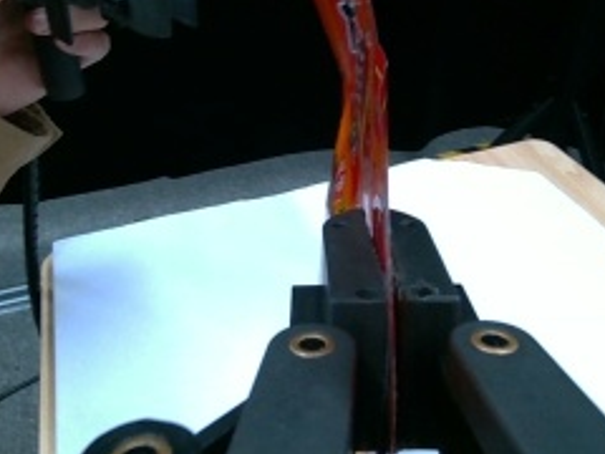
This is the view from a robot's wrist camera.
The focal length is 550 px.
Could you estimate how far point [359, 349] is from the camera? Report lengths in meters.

~0.077m

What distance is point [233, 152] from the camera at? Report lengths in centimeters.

~150.7cm

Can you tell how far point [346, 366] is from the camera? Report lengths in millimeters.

~65mm

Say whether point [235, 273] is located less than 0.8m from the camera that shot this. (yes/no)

yes

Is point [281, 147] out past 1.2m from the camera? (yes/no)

yes

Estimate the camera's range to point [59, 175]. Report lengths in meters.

~1.423m

